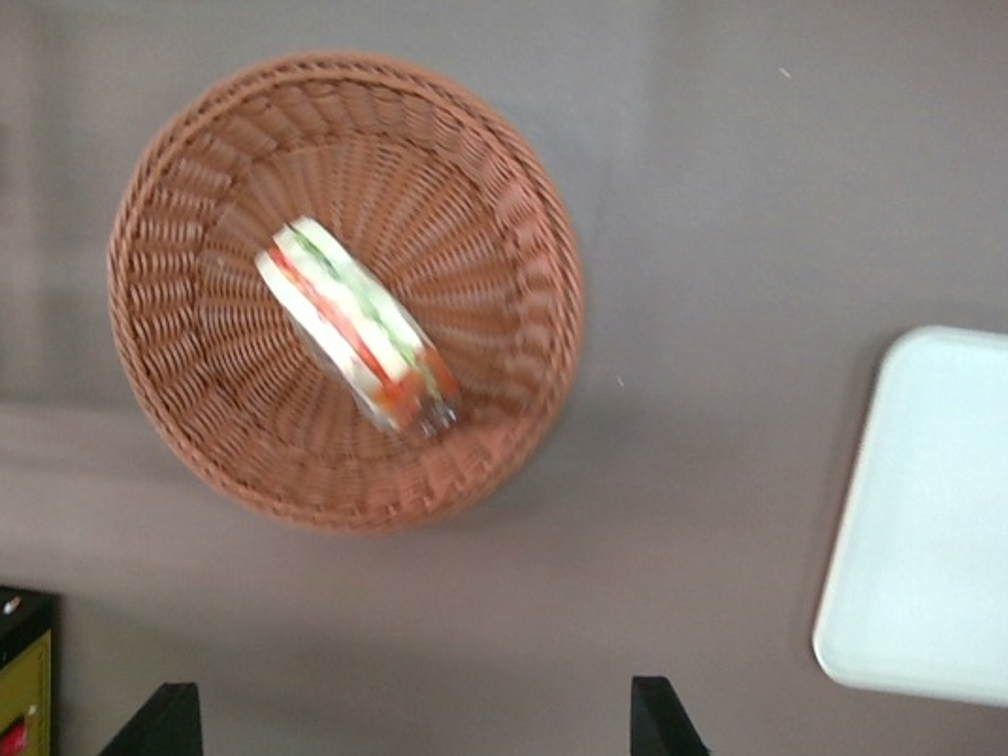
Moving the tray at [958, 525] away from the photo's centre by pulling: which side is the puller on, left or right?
right
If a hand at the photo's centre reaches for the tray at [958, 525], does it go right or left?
right
